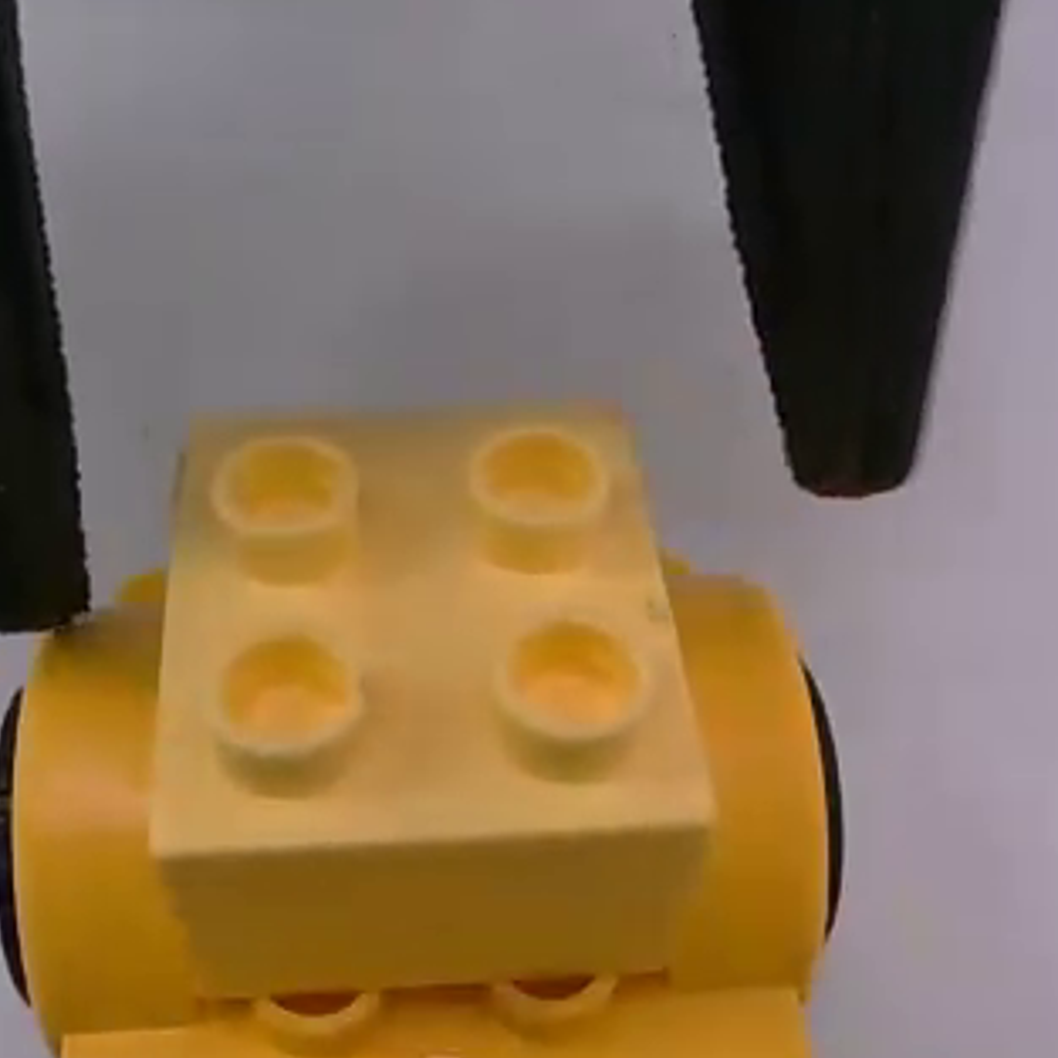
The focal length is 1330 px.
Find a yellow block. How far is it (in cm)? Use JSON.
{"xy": [434, 765], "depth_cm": 7.5}
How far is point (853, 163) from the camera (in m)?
0.080
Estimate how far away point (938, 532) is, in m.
0.143
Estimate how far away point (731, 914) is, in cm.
8.6
